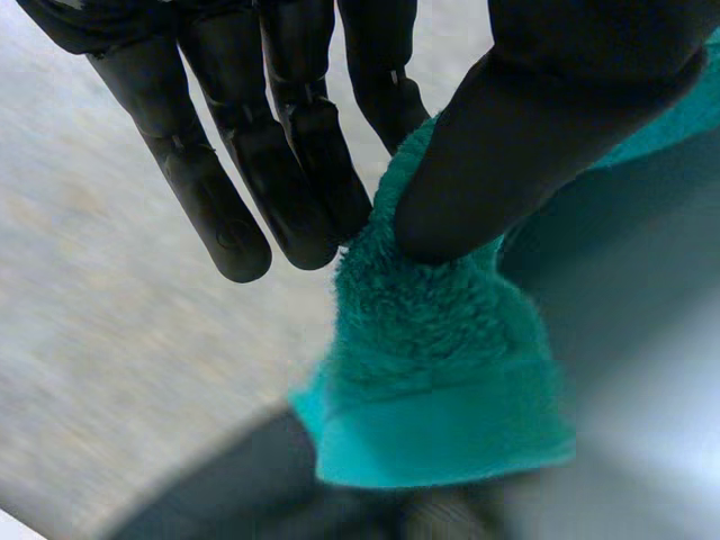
Could you work out the distance between point (x=173, y=282) and point (x=41, y=369)? Measure in centimetres. 18.1
What's the range from the camera to point (x=219, y=393)? Measure in centimetres. 57.5
Give an estimate of the distance between point (x=219, y=393) and point (x=255, y=403). Measure in centimetres. 4.9
Work out how far point (x=41, y=369) is from the camera's viewpoint. Measure in centimetres. 52.3
How far is point (x=255, y=403) from where the picture was taken? Measure in centimetres. 58.6
How far back from the lens is point (x=173, y=282)? Measure in centimetres. 56.4
How far away does point (x=63, y=172) sit from the point where this was shot? Measure in centimetres. 53.5
How far back from the lens is point (x=115, y=421)? Measure in centimetres. 54.2
